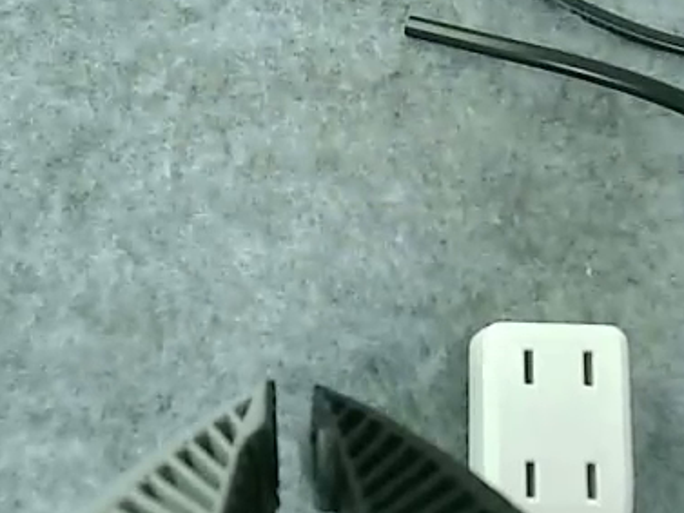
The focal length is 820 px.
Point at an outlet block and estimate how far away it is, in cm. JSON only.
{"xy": [550, 437], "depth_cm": 16.3}
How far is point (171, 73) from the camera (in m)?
0.21
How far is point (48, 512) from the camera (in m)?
0.17
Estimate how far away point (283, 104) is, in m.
0.20
